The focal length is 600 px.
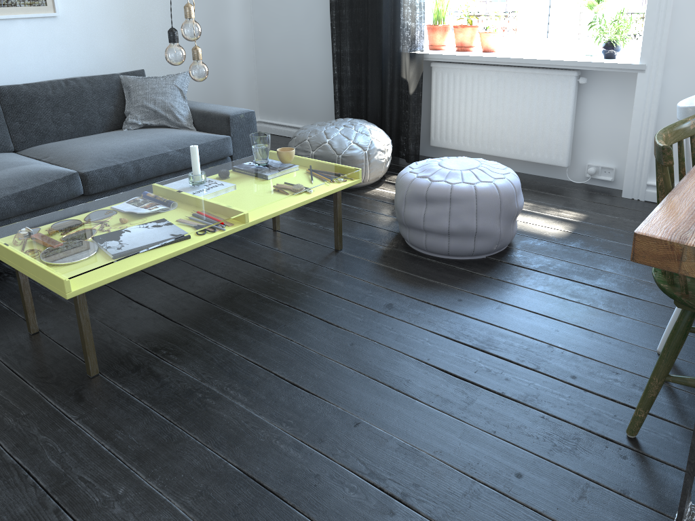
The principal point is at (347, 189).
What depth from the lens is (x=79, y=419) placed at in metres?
1.75

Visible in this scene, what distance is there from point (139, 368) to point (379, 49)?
2.88 metres

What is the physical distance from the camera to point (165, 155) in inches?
129

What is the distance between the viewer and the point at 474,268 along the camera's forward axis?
2.64 meters

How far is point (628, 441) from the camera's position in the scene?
1.62 metres

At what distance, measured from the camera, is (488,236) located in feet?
8.74

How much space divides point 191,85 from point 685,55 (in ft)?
11.2

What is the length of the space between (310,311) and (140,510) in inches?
39.4

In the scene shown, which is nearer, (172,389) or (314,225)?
(172,389)

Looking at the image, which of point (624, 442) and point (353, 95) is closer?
point (624, 442)

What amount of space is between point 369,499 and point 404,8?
10.6 feet

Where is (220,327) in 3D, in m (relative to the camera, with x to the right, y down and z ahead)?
(-0.47, 0.51, 2.22)

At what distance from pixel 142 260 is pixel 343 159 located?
1.83 meters

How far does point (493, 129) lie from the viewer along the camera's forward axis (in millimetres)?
3963

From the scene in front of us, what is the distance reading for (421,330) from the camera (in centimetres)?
217

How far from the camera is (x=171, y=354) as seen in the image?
2056 mm

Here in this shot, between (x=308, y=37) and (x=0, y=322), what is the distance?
10.4ft

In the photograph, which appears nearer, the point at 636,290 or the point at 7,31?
the point at 636,290

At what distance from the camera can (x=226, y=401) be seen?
180 cm

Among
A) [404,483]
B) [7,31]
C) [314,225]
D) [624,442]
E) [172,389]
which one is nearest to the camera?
[404,483]

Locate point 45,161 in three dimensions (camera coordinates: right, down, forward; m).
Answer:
(-1.61, -0.15, 3.19)

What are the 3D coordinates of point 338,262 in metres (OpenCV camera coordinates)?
(-0.04, 0.34, 2.73)

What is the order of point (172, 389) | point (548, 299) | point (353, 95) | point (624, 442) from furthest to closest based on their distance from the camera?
point (353, 95) > point (548, 299) > point (172, 389) > point (624, 442)
